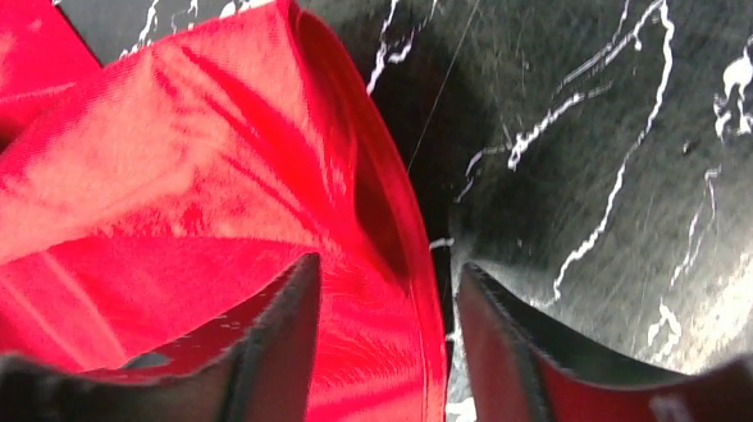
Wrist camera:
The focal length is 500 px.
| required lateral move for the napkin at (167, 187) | Left |
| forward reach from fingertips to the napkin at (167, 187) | 29 millimeters |
